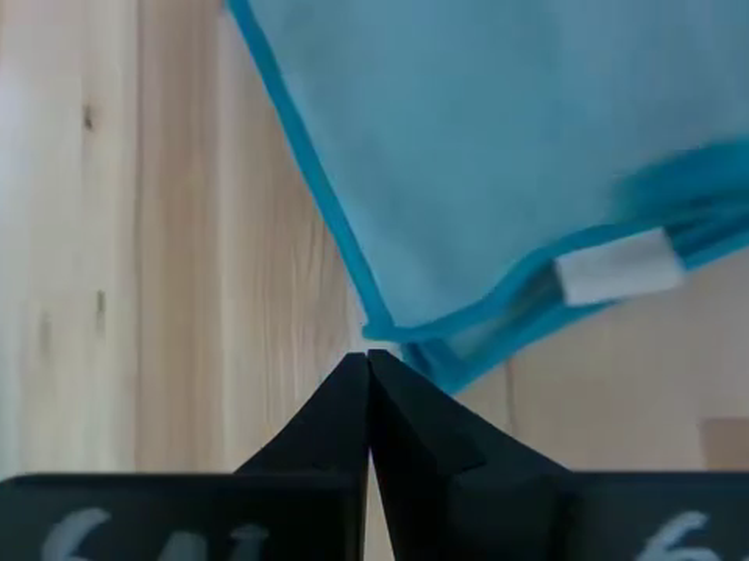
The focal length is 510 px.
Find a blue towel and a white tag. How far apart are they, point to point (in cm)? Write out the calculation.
Blue towel: pixel (518, 130), depth ≈ 14.2 cm
White tag: pixel (618, 270), depth ≈ 12.6 cm
Difference across the image ≈ 4.4 cm
Depth difference = 14.2 - 12.6 = 1.6 cm
Total distance = √(difference across the image² + depth difference²) = √(4.4² + 1.6²) = 4.7 cm
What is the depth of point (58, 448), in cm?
18.1
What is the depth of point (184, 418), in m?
0.166
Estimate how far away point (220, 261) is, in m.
0.169
